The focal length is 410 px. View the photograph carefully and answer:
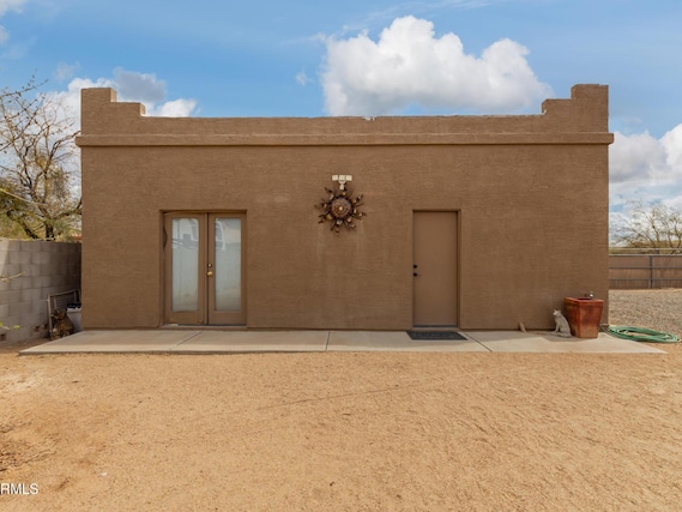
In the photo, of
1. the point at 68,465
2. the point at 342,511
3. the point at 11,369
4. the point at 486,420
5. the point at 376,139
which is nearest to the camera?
the point at 342,511

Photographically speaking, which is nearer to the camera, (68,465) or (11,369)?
(68,465)

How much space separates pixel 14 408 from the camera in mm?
4049

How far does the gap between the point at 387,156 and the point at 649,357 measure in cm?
507

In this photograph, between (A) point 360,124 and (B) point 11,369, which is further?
(A) point 360,124

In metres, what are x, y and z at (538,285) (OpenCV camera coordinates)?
(3.54, 0.54, 7.41)

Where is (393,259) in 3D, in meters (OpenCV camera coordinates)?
(0.95, 0.06, 7.40)

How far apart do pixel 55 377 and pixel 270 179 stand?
437 cm

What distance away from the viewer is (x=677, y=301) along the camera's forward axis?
471 inches

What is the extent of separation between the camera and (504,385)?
473cm

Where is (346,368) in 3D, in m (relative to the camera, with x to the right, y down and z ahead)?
(0.08, 1.47, 5.36)

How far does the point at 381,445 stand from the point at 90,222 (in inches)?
267

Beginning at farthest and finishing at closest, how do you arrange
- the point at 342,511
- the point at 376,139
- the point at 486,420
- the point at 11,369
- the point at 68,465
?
the point at 376,139 > the point at 11,369 > the point at 486,420 > the point at 68,465 > the point at 342,511

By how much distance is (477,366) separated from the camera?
5480 mm

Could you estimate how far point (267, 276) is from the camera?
7.43 m

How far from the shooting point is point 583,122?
7408 millimetres

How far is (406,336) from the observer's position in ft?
23.1

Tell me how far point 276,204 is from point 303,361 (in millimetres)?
3027

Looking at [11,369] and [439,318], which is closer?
[11,369]

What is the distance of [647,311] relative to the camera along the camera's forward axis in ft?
33.5

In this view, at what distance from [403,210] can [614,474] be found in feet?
16.9

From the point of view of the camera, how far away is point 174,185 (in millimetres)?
7504

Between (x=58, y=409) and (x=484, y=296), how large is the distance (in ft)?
21.0
